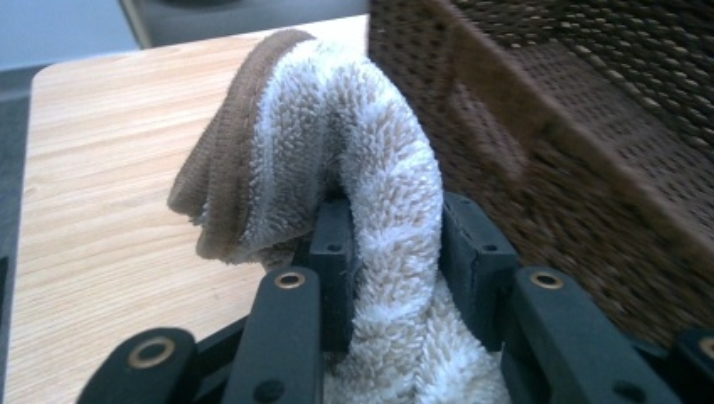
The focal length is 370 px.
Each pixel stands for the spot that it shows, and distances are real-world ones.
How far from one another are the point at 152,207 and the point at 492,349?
252 millimetres

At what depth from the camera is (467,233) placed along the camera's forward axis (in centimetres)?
8.3

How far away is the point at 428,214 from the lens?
0.086 meters

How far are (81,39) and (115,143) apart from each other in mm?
1312

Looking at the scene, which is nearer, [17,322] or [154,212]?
[17,322]

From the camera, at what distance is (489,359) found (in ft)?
0.256

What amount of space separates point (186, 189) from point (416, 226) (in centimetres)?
6.8

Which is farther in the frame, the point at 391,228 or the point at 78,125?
the point at 78,125

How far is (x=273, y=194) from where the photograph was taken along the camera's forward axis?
9.3 cm

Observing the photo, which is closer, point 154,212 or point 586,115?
point 154,212

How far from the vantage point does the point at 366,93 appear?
0.087m

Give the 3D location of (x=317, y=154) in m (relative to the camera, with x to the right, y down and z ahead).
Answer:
(-0.010, -0.012, 0.092)

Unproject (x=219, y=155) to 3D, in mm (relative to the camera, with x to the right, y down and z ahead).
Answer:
(-33, -11, 86)

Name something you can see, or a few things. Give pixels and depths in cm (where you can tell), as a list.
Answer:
- towel (371, 192): 8.9 cm
- wicker wall (575, 127)

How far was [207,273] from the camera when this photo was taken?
0.230m

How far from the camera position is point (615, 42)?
0.366 metres

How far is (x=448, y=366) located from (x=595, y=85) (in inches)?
15.90

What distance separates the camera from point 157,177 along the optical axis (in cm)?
27.6
